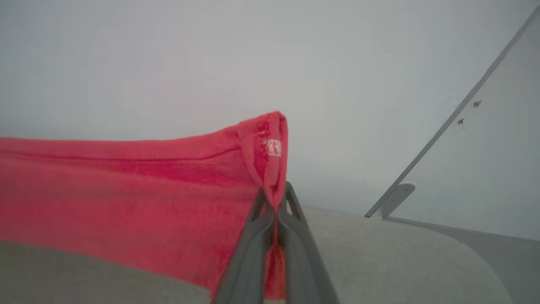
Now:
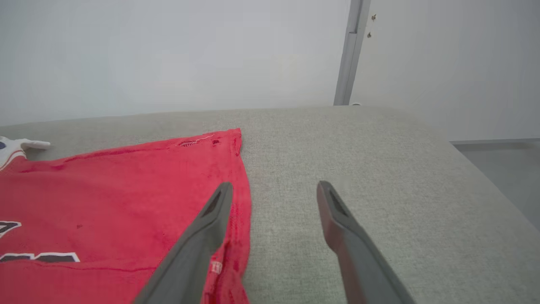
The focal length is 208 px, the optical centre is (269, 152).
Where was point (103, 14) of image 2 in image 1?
[88, 49]
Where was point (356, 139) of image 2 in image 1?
out of view
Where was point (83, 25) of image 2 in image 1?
[61, 56]
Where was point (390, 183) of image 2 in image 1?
out of view
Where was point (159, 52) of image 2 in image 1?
[162, 103]
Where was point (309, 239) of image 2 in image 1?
out of view
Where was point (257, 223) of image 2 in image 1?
out of view
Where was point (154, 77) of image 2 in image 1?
[154, 127]
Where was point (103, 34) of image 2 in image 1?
[88, 71]
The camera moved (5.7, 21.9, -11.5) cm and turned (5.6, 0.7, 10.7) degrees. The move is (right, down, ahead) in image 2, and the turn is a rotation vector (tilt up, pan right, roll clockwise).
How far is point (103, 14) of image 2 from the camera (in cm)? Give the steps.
In image 1: (88, 49)
Lens distortion: too large to triangulate
Estimated depth ≈ 42.0 cm
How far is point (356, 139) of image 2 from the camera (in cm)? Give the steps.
In image 1: out of view, so can't triangulate
Estimated depth ≈ 30.1 cm
